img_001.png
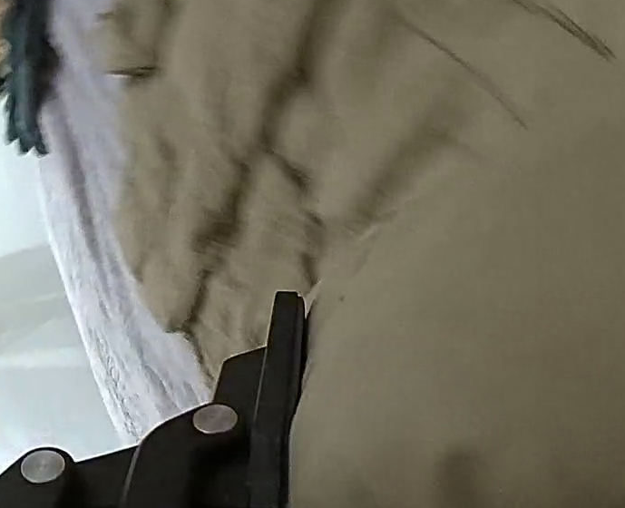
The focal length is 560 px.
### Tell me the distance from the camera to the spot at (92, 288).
0.89 m.

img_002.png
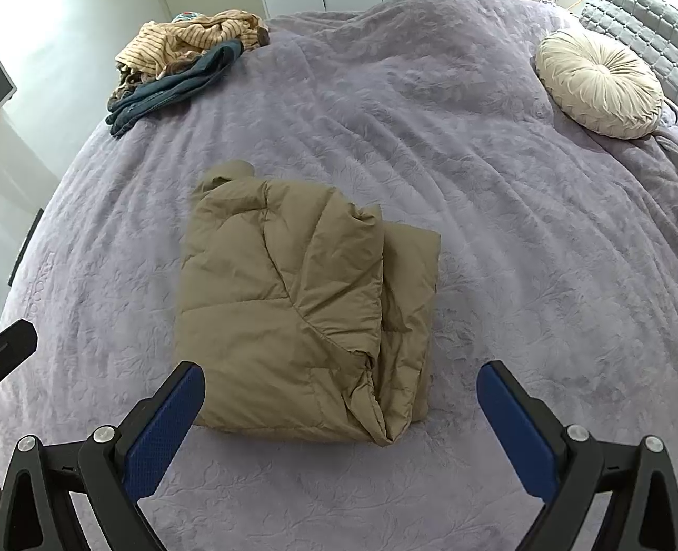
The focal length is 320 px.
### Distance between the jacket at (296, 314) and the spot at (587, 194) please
0.56 m.

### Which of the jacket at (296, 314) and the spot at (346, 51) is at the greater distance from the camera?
The spot at (346, 51).

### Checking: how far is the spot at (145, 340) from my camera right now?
0.41 m.

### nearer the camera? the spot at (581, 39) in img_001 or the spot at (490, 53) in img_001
The spot at (581, 39) in img_001.

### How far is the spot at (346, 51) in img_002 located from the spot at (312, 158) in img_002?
0.41 m.

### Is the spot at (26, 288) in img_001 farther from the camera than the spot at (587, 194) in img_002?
Yes.

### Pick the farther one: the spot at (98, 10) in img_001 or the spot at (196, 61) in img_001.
The spot at (98, 10) in img_001.

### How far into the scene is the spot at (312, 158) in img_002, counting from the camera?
0.57 m.

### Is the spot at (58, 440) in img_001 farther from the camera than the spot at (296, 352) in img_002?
Yes.

